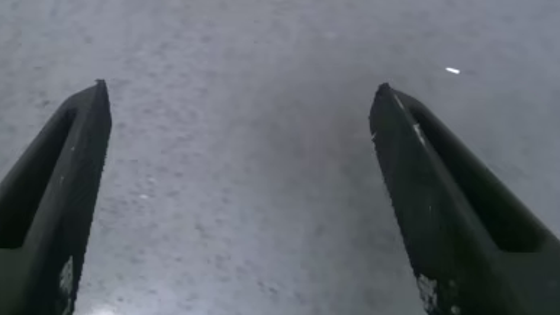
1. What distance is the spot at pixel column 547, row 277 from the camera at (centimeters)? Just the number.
8
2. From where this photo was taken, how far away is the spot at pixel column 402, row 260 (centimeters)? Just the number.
33
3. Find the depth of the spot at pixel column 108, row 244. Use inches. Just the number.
13
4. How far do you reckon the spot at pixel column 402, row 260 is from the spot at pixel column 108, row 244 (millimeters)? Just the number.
202
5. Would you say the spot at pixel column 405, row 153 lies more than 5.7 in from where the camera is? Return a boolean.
false
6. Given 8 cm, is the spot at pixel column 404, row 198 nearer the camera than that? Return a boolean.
false
